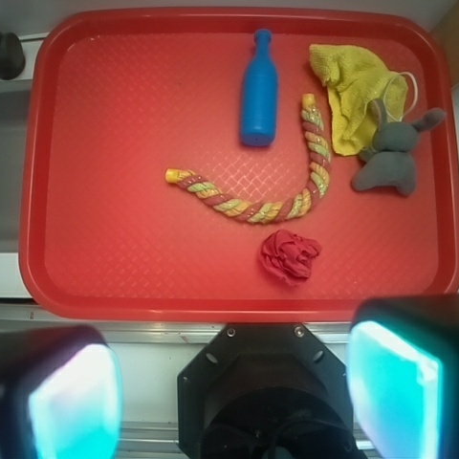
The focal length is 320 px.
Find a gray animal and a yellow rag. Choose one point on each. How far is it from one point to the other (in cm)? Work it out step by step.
Gray animal: at (389, 166), depth ≈ 29.7 cm
Yellow rag: at (355, 76), depth ≈ 31.1 cm
Gap in the image plane ≈ 9.8 cm
Depth gap = 31.1 − 29.7 = 1.4 cm
Total distance = √(gap in the image plane² + depth gap²) = √(9.8² + 1.4²) = 9.9 cm
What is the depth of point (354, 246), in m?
0.32
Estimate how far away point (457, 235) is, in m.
0.31
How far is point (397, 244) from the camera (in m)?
0.32
